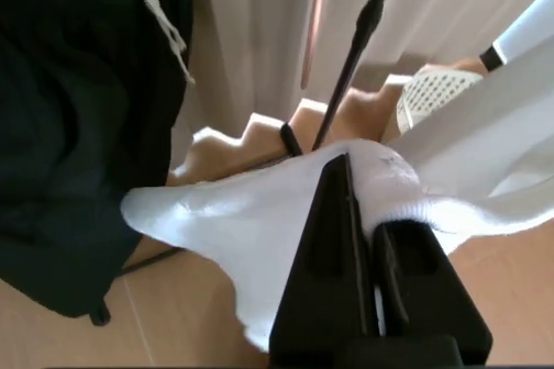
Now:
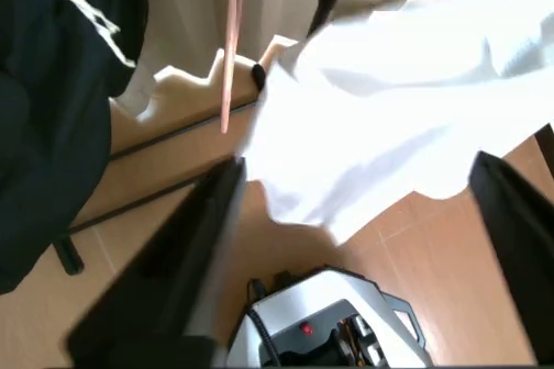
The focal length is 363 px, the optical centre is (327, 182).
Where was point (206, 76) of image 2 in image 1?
[239, 137]
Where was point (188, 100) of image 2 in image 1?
[221, 157]
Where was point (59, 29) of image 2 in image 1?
[143, 55]
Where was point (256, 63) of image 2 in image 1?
[285, 123]
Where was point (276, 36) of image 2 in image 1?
[304, 100]
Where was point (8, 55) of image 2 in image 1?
[107, 65]
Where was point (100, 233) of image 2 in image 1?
[129, 285]
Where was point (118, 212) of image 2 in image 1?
[148, 263]
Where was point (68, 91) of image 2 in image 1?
[141, 108]
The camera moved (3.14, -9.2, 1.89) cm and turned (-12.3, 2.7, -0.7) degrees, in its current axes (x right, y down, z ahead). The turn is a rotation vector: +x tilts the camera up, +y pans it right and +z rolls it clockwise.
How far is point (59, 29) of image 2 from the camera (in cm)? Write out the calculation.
In image 1: (143, 55)
Lens distortion: small
With the camera's turn undone = (143, 55) rotated by (12.3, -2.7, 0.7) degrees = (101, -49)
Disparity in y = -49 - 29 = -78 px
Pixels from centre = -49 - 182 = -231 px
Depth = (focal length * move down - pixels from centre * move ahead) / disparity = (363 * (-9.2) - (-231) * 1.89) / (-78) = (-3339.6 - (-436.59)) / (-78) = -2903.01 / (-78) = 37.2 cm
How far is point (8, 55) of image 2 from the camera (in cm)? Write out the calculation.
In image 1: (107, 65)
Lens distortion: small
With the camera's turn undone = (107, 65) rotated by (12.3, -2.7, 0.7) degrees = (60, -38)
Disparity in y = -38 - 55 = -93 px
Pixels from centre = -38 - 182 = -220 px
Depth = (focal length * move down - pixels from centre * move ahead) / disparity = (363 * (-9.2) - (-220) * 1.89) / (-93) = (-3339.6 - (-415.8)) / (-93) = -2923.8 / (-93) = 31.4 cm
